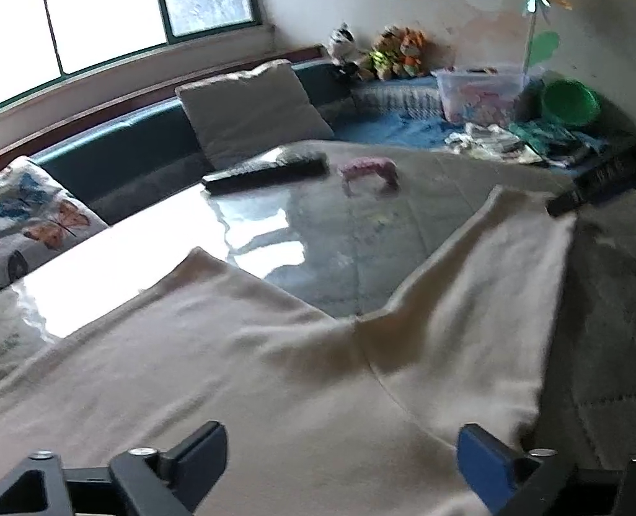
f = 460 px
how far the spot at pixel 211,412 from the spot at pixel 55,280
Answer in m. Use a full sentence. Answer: The 3D distance between the spot at pixel 211,412 and the spot at pixel 55,280 comes to 0.33 m.
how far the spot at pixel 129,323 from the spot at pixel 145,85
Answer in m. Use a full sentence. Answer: The 3D distance between the spot at pixel 129,323 and the spot at pixel 145,85 comes to 2.42 m.
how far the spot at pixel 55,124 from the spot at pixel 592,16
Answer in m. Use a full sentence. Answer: The 3D distance between the spot at pixel 55,124 and the spot at pixel 592,16 comes to 2.47 m.
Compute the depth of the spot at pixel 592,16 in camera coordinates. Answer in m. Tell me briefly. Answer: The spot at pixel 592,16 sits 1.35 m from the camera.
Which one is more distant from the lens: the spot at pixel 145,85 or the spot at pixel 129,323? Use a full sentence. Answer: Between the spot at pixel 129,323 and the spot at pixel 145,85, the one that lies farther from the camera is the spot at pixel 145,85.
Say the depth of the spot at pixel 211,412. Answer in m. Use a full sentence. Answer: In camera coordinates, the spot at pixel 211,412 has a depth of 0.22 m.
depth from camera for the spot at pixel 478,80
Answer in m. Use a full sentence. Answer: The picture puts the spot at pixel 478,80 at a depth of 1.64 m.
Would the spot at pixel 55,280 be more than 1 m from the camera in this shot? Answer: no
